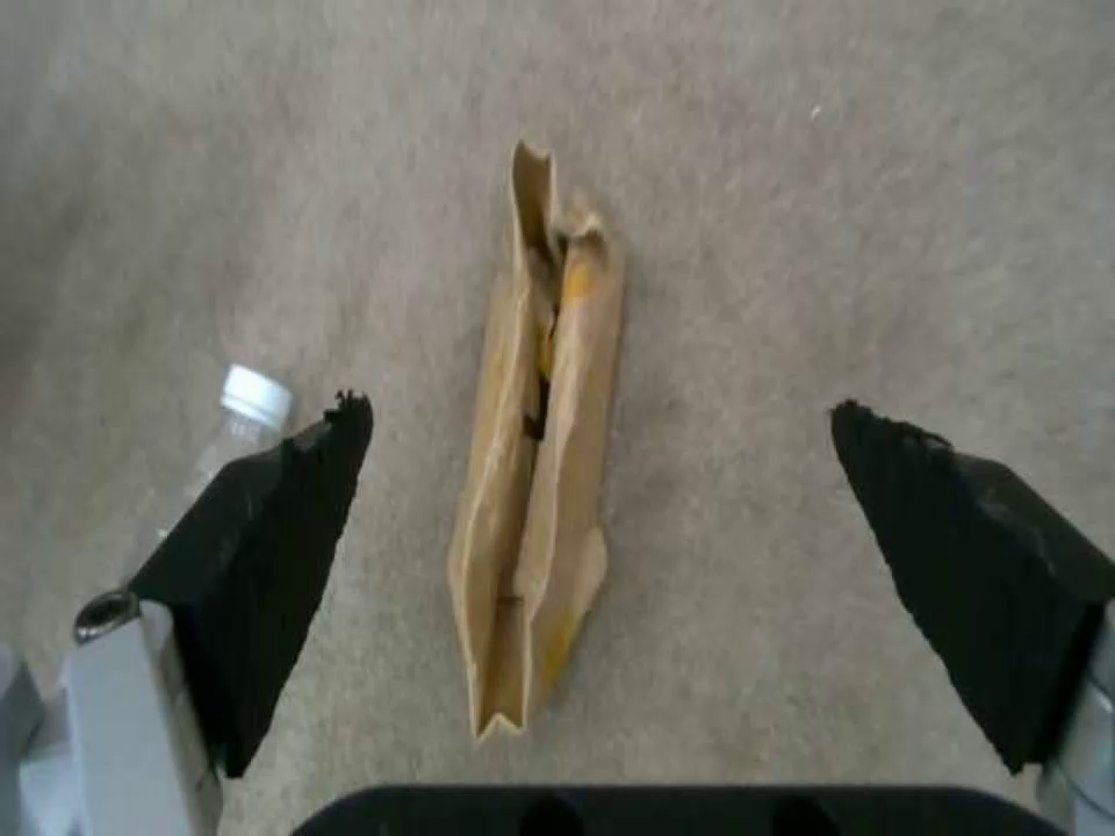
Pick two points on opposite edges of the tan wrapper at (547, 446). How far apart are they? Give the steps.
Real span ≈ 6.6 cm
Endpoints: (471, 435), (607, 456)
Span in the image = √((607 − 471)² + (456 − 435)²) = 138 px
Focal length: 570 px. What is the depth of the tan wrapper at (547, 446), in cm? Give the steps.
Depth = focal length × real span / span in the image = 570 × 6.6 / 138 = 27.3 cm
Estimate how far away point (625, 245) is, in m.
0.304
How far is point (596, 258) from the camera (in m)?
0.258
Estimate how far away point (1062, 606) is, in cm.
7.0
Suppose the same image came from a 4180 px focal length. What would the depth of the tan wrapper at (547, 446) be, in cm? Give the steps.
Depth = focal length × real span / span in the image = 4180 × 6.6 / 138 = 199.9 cm
